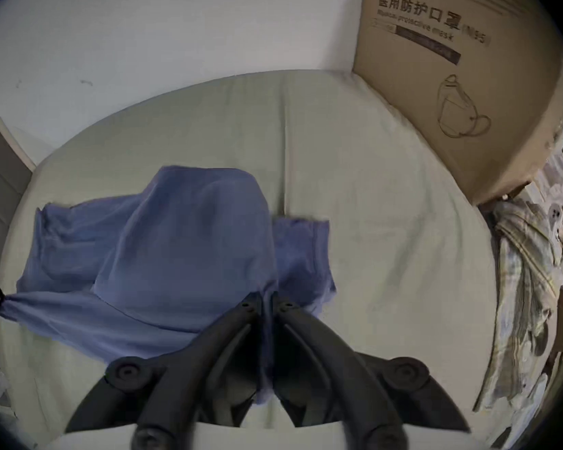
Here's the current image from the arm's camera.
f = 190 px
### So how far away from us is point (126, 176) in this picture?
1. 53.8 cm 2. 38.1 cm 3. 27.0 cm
3. 27.0 cm

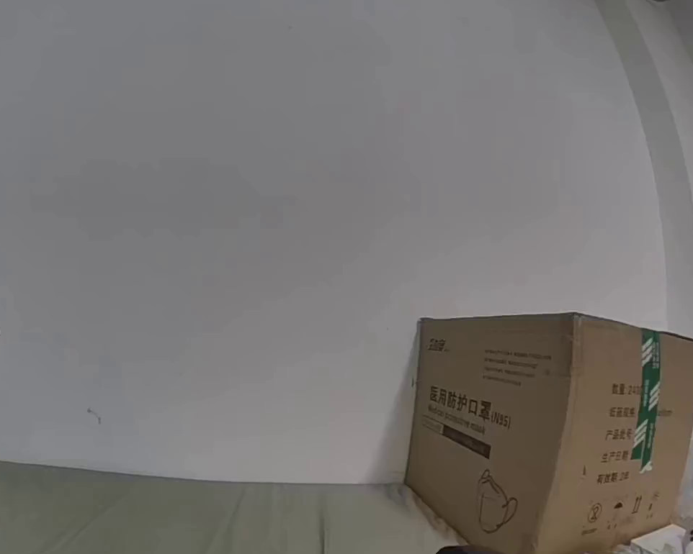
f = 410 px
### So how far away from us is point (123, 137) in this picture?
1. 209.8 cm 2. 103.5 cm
2. 103.5 cm

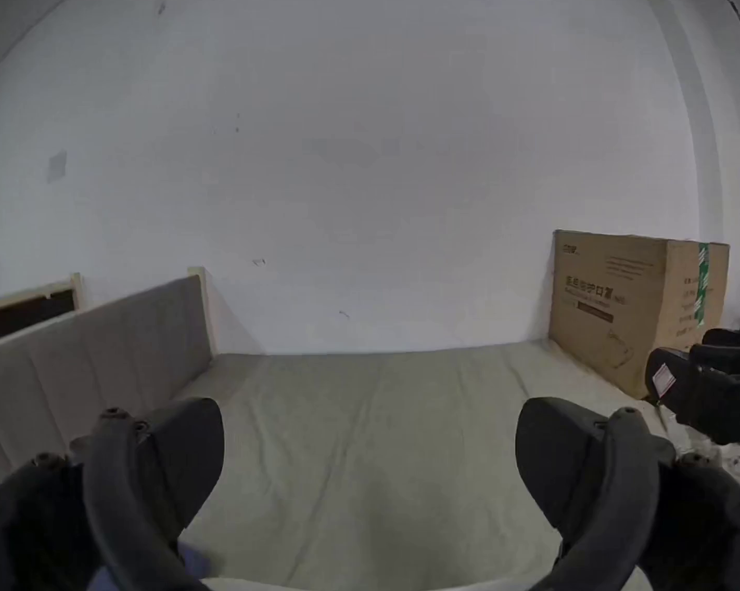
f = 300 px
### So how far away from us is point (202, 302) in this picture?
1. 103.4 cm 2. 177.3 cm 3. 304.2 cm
1. 103.4 cm

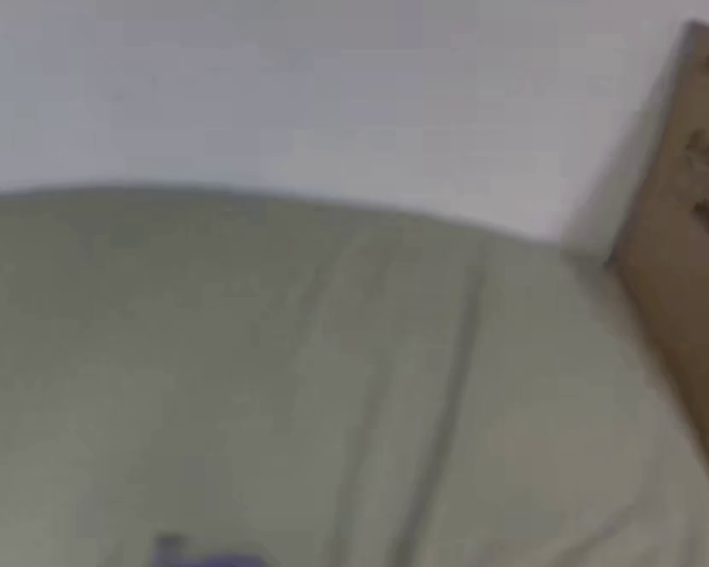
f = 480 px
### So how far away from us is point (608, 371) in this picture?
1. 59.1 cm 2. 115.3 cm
1. 59.1 cm

